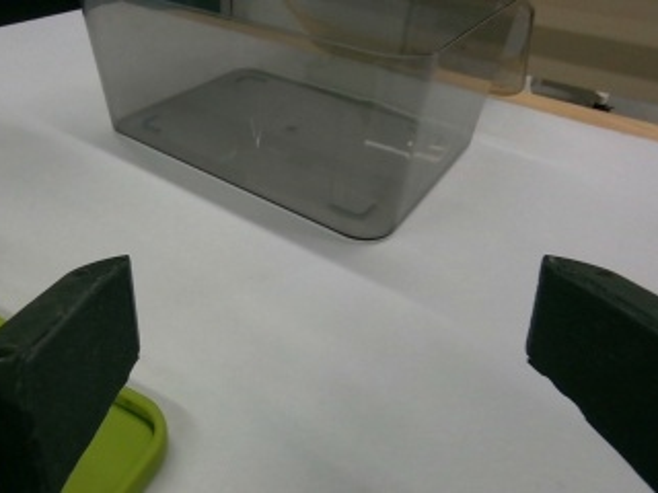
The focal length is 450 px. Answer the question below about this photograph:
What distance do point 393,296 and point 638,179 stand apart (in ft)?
0.710

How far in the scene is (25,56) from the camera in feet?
1.341

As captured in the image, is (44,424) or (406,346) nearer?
(44,424)

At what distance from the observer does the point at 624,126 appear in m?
0.434

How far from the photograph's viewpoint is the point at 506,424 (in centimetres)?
16.9

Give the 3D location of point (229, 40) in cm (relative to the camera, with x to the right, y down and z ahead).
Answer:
(-4.8, -10.0, 21.1)

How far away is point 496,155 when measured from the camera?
1.076ft

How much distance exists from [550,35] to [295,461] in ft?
4.615

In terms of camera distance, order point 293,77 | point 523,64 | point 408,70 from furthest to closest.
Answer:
point 523,64, point 293,77, point 408,70

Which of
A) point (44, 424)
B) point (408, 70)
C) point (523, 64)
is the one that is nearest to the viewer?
point (44, 424)

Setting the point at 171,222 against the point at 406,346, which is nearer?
the point at 406,346

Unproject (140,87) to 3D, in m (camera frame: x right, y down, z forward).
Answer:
(-0.117, -0.099, 0.267)

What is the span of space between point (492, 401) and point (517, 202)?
5.80 inches

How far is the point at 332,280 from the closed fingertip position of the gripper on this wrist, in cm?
10.5

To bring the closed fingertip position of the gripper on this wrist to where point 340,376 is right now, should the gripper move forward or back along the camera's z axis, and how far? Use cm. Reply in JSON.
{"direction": "forward", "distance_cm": 6.4}

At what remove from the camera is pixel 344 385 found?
0.174 m

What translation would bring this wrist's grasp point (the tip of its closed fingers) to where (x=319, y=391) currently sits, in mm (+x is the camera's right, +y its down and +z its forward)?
(-3, 49, 58)

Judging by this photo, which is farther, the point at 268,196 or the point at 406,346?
the point at 268,196

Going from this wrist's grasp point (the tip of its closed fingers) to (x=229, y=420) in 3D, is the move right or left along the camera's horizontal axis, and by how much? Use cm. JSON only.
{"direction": "left", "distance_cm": 3.6}

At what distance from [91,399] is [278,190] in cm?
18.7

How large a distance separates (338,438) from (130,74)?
24.1cm

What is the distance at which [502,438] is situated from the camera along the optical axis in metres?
0.165

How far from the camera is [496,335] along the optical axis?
20.1 centimetres

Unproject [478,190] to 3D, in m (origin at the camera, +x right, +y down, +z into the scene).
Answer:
(0.093, -0.036, 0.290)

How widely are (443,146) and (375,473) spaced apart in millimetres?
182

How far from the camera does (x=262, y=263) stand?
0.726 ft

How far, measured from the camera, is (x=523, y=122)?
374mm
